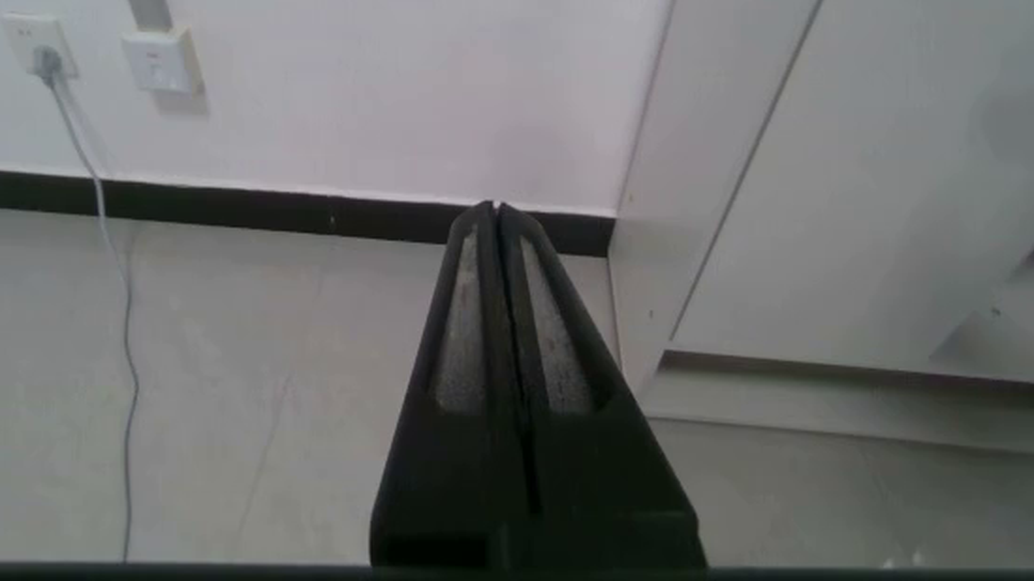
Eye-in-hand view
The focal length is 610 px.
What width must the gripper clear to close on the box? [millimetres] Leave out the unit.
71

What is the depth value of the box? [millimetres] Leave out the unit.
631

